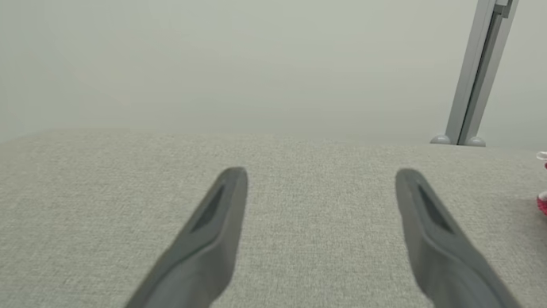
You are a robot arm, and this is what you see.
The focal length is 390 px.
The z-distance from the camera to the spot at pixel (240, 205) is 0.10 m.
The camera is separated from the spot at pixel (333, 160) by 0.40 m.
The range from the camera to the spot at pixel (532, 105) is 0.67 m.
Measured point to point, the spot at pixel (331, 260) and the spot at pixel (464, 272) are 0.20 m apart.
